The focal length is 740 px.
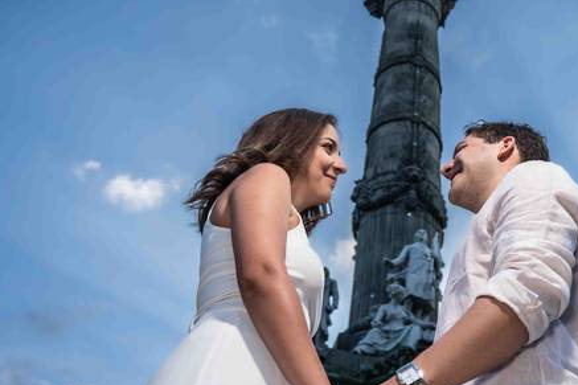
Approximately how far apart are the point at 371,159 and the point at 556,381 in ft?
39.1

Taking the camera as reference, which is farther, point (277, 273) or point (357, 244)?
point (357, 244)

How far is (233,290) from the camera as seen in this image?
5.29 feet

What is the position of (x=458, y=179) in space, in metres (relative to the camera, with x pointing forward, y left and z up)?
(2.03, -0.47, 0.04)

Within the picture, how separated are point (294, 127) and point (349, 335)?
391 inches

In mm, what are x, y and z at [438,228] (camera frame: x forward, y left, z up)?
(12776, -2597, -627)

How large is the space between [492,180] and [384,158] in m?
11.1

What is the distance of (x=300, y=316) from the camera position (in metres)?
1.52

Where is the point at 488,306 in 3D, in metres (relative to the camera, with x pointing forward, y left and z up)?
(1.42, -0.39, -0.22)

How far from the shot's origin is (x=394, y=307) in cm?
1093

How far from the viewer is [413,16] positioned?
14966 mm

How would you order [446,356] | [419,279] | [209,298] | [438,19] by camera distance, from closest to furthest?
[446,356]
[209,298]
[419,279]
[438,19]

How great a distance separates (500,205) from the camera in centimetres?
170

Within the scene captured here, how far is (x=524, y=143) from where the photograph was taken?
203 cm

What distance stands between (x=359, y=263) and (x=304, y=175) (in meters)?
10.7

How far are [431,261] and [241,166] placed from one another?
33.1 ft

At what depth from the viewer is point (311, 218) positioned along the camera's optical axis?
2.15 meters

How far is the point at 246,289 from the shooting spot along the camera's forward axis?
151 centimetres

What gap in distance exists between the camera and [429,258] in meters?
11.6

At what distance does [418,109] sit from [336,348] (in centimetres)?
469

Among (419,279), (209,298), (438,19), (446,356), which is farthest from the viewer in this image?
(438,19)

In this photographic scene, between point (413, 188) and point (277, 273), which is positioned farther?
point (413, 188)
